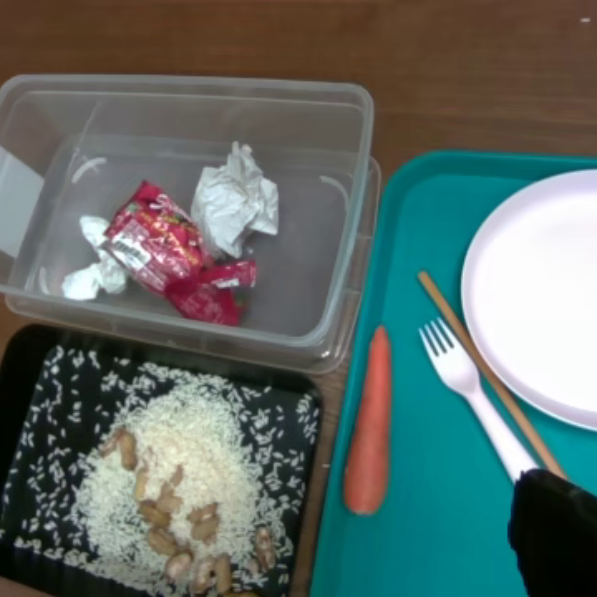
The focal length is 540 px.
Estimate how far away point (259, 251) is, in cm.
45.3
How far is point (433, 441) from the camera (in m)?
0.377
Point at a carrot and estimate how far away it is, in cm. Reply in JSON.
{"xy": [372, 438], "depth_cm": 36.6}
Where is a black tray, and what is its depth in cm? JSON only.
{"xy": [32, 342], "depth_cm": 46.2}
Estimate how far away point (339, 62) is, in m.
0.497
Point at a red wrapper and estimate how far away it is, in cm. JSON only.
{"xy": [153, 242], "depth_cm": 43.1}
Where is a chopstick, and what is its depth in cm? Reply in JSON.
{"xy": [496, 383], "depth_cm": 37.5}
